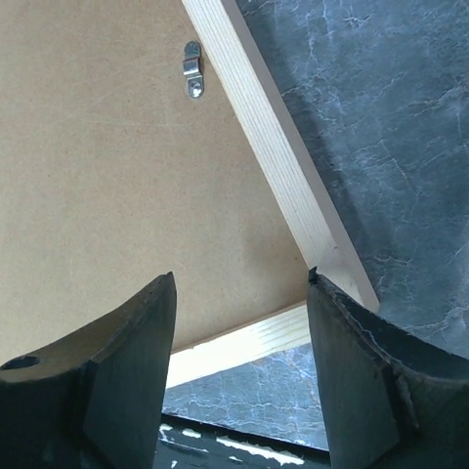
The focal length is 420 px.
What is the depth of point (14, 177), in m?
0.248
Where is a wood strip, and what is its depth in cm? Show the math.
Location: (309, 210)
Edges: (260, 164), (303, 143)
Size in pixels = √((303 − 260)² + (164 − 143)²) = 48 px
True size ≈ 1.9 cm
Distance = focal length × true size ÷ size in pixels = 420 × 1.9 ÷ 48 = 16.6 cm
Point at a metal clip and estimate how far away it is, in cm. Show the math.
Location: (193, 75)
Edges: (190, 42), (195, 98)
Size in pixels = √((195 − 190)² + (98 − 42)²) = 56 px
True size ≈ 2.4 cm
Distance = focal length × true size ÷ size in pixels = 420 × 2.4 ÷ 56 = 18.0 cm
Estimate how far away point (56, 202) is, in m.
0.236
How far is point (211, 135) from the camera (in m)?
0.189
